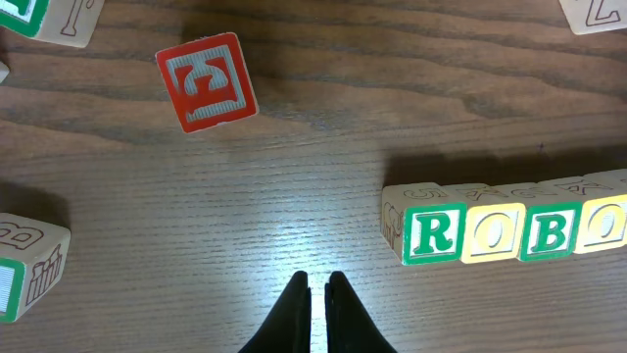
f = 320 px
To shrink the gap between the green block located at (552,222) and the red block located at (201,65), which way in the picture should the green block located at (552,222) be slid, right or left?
left
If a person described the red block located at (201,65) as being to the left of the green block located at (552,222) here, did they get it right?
yes
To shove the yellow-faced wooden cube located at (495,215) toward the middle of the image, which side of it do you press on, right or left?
right
